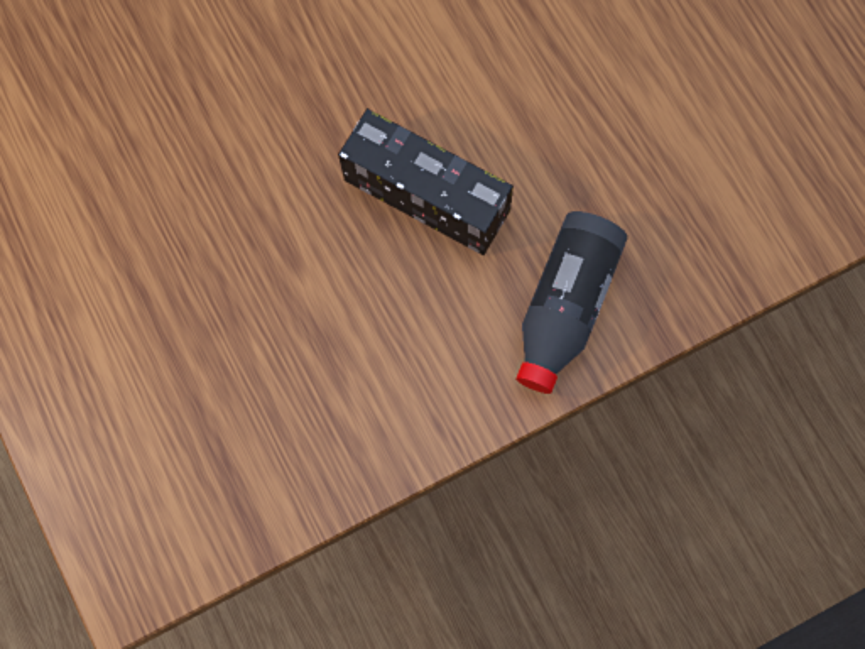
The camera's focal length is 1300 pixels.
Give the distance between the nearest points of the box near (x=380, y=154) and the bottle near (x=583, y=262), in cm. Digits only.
4.5
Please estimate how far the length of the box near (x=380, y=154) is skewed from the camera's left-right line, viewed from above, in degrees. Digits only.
30
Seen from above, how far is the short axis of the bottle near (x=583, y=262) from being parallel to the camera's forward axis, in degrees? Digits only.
68
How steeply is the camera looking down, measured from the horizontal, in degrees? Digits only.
76
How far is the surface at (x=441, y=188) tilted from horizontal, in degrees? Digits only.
0
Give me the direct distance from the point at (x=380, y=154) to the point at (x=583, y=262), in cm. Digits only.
18.1
